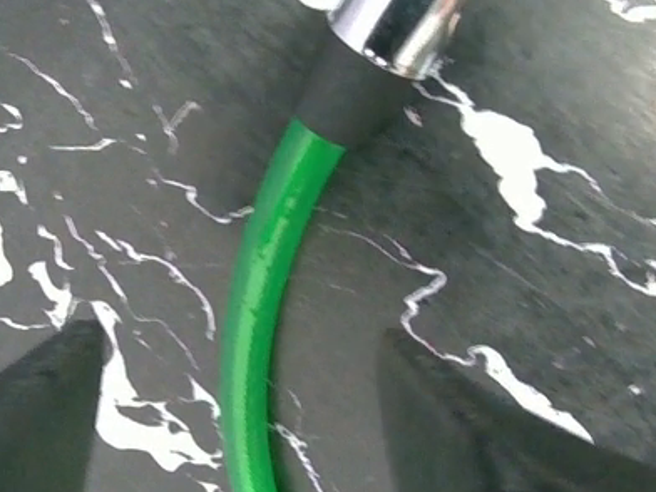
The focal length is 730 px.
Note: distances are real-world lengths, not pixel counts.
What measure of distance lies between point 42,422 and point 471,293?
0.10m

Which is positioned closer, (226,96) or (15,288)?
(226,96)

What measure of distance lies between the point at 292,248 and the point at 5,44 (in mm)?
84

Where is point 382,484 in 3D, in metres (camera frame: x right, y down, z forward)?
(0.014, 0.065, 0.198)

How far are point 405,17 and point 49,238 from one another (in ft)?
0.36

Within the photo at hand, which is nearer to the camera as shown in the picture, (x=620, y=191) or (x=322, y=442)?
(x=620, y=191)

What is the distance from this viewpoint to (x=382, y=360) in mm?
150

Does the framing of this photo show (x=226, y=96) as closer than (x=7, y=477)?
No

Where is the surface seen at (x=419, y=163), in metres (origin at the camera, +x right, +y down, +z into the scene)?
(0.019, -0.018, 0.161)

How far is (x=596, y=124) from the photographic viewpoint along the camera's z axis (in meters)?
0.15

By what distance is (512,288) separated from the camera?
0.17 m

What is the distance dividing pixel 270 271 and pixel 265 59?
1.91 inches

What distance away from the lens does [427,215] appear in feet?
0.54

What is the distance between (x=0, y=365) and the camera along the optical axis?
206 mm

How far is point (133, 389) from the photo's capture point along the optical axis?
0.20 m

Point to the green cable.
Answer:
(261,350)

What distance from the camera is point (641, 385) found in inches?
6.81

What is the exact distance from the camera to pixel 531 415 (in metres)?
0.10
